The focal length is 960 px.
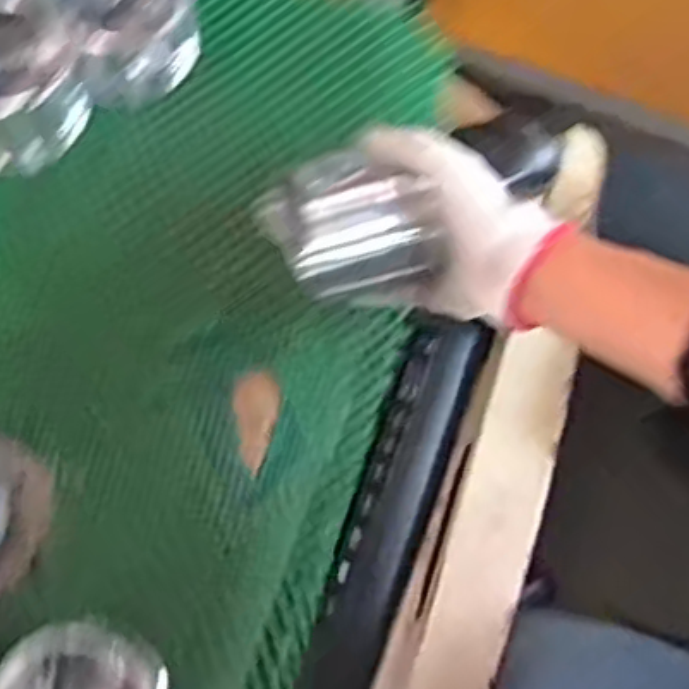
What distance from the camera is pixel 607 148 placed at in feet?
2.562

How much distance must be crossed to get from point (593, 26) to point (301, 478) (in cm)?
90.9

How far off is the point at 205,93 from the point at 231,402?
0.229 m

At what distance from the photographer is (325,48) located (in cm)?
70.1

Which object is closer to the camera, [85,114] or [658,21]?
[85,114]

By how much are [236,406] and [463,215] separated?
0.613 feet

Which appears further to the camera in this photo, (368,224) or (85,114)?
(85,114)

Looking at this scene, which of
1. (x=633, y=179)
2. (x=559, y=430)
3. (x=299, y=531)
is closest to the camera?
(x=299, y=531)

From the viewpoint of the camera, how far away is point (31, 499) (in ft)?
1.919

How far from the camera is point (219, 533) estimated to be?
58.8cm

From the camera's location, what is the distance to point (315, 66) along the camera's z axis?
2.308 ft

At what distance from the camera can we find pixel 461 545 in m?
0.683

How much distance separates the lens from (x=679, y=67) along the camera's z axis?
1.275 m

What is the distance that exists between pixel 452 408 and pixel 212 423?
0.195 meters

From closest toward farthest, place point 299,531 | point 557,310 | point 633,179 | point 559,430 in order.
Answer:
point 557,310
point 299,531
point 559,430
point 633,179

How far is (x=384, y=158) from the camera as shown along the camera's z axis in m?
0.560

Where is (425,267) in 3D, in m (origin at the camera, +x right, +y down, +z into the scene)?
(0.046, -0.046, 0.580)

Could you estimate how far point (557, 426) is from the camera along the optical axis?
697 millimetres

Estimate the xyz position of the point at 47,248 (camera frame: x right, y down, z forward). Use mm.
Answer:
(-202, -65, 630)

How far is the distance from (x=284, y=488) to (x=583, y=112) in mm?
392

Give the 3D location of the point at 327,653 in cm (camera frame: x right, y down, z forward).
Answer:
(-1.5, 21.9, 70.0)

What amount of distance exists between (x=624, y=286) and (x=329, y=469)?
227 mm

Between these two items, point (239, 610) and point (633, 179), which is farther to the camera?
point (633, 179)
